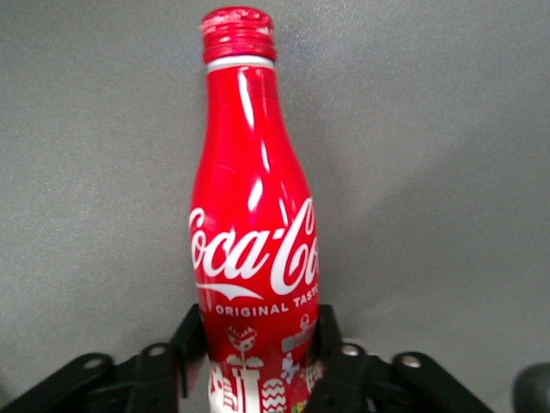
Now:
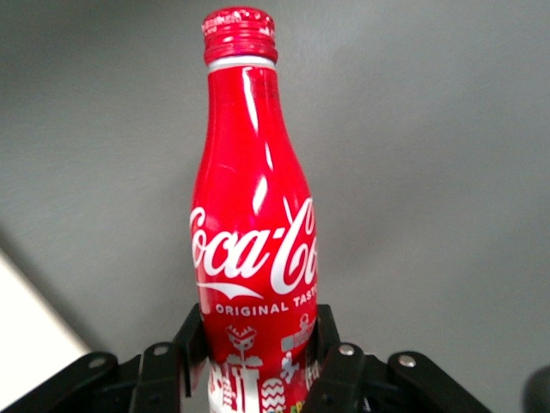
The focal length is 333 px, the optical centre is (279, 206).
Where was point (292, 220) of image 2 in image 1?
moved
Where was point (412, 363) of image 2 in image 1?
on the gripper
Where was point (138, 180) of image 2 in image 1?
[78, 134]
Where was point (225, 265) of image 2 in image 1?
moved
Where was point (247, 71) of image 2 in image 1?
moved
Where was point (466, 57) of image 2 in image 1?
out of view
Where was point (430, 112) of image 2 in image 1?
out of view
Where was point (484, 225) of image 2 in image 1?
out of view
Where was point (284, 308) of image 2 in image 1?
moved
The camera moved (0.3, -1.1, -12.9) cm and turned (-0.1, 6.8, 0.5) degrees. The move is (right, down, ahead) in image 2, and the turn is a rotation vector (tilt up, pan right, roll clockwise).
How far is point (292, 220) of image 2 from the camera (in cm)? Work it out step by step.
Same point in image 1: it moved, so can't triangulate
Estimated depth ≈ 11.7 cm
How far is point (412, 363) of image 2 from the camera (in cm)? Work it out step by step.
Same point in image 1: it moves with the camera, so can't triangulate
Estimated depth ≈ 9.7 cm
